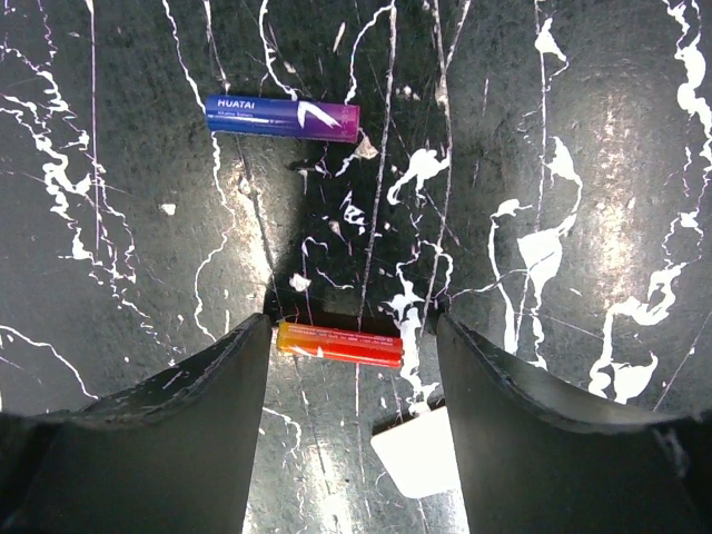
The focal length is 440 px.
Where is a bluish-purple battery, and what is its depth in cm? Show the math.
Pixel: (300, 119)
Edge pixels: (206, 112), (358, 124)
Apparent span = √((358 − 206)² + (124 − 112)²) = 152 px
Actual span ≈ 4.2 cm
Distance from the camera = focal length × actual span / apparent span = 440 × 4.2 / 152 = 12.2 cm
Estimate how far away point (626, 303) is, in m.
0.15
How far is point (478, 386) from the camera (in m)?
0.10
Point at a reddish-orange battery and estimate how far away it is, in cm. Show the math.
Pixel: (305, 339)
Edge pixels: (277, 336), (402, 354)
Apparent span = √((402 − 277)² + (354 − 336)²) = 126 px
Actual span ≈ 4.3 cm
Distance from the camera = focal length × actual span / apparent span = 440 × 4.3 / 126 = 15.0 cm
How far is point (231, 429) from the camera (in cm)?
10.3
